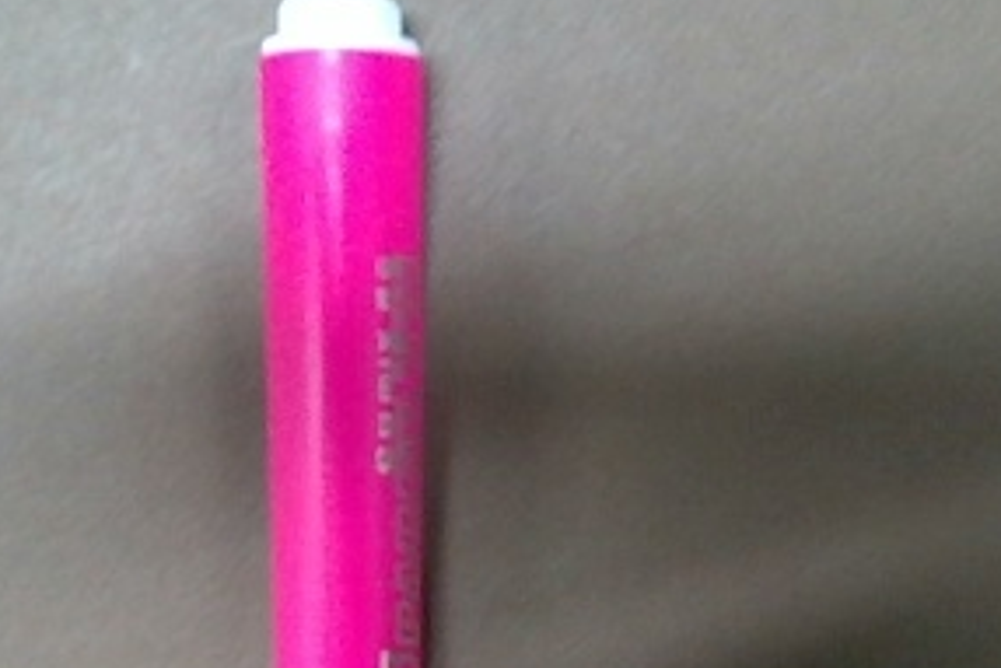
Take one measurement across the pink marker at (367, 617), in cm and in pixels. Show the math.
Real size ≈ 1.4 cm
Edge pixels: (274, 617), (421, 617)
Size in pixels = 421 - 274 = 147 px
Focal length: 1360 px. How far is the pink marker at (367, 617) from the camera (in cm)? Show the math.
Depth = focal length · real size / size in pixels = 1360 · 1.4 / 147 = 13.0 cm
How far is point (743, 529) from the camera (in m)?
0.142
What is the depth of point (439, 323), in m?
0.137
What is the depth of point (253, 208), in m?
0.135
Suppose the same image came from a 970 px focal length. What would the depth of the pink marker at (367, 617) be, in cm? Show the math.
Depth = focal length · real size / size in pixels = 970 · 1.4 / 147 = 9.2 cm
